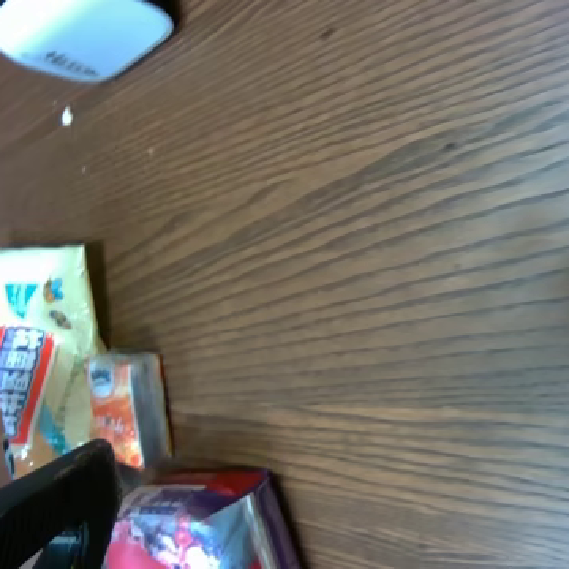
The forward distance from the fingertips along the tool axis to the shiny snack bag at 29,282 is 245 mm.
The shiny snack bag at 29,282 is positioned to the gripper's left.
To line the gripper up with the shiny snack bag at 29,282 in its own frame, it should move 232 mm left and 74 mm down.
